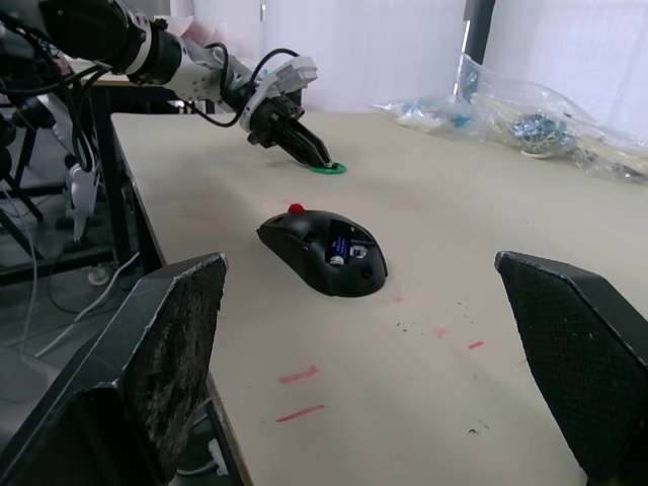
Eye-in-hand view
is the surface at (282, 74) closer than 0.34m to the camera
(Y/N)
N

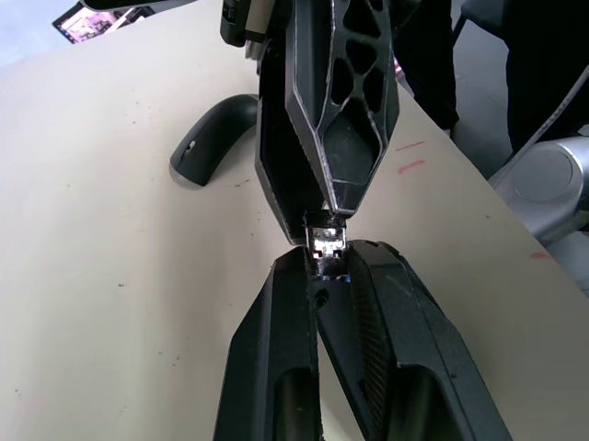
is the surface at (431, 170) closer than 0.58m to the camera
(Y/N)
Y

